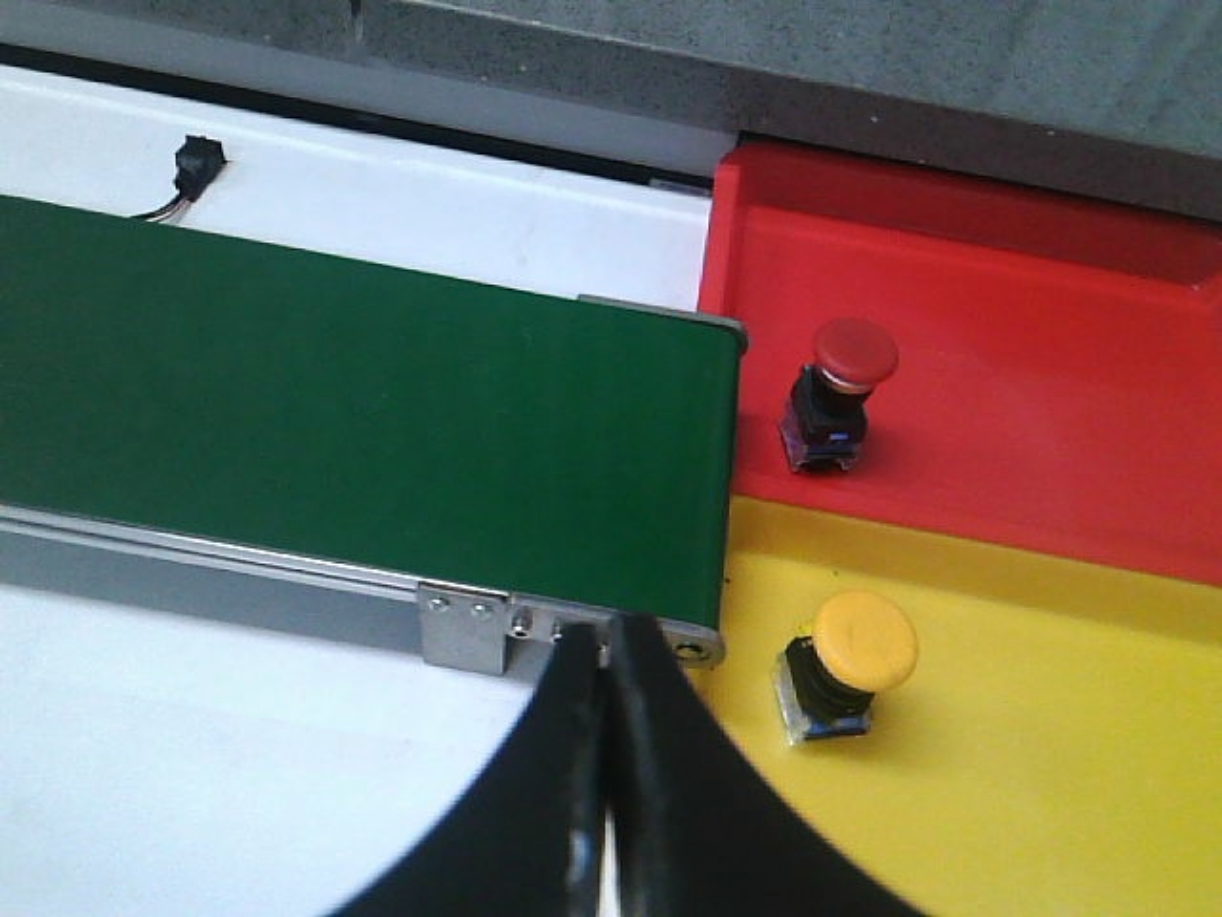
**How wide does the hand have to open to take the red button at 860,352?
(A) 35 mm
(B) 22 mm
(C) 93 mm
(D) 57 mm**
(A) 35 mm

**please estimate depth for the yellow tray at 1037,774
(A) 202 mm
(B) 387 mm
(C) 106 mm**
(B) 387 mm

**How much distance separates the camera from the red tray at 1045,419?
(A) 1643 mm
(B) 499 mm
(C) 906 mm**
(B) 499 mm

